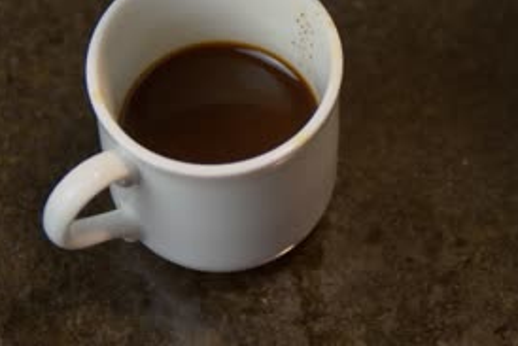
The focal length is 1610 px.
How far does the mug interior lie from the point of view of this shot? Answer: 53.8 centimeters
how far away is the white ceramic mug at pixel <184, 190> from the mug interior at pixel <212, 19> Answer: 7.6 centimeters
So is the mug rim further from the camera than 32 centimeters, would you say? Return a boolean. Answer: True
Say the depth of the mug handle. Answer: 48.0 centimeters
